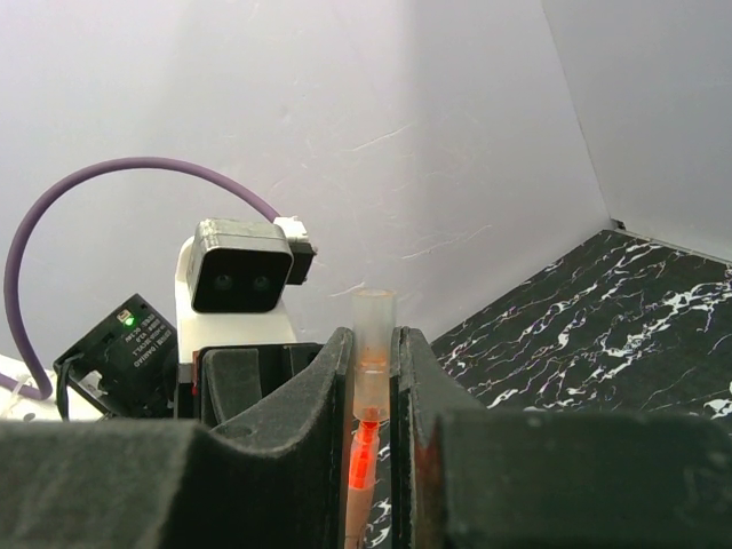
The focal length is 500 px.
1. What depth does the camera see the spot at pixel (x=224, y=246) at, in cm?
Estimated at 22.1 cm.
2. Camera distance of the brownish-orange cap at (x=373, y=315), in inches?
That's 5.7 in.
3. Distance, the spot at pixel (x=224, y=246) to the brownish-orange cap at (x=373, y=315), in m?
About 0.103 m.
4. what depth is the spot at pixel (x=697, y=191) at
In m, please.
Looks like 0.654 m.
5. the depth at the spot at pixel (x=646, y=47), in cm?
61.5 cm.
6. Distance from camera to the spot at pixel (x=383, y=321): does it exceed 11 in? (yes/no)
No.
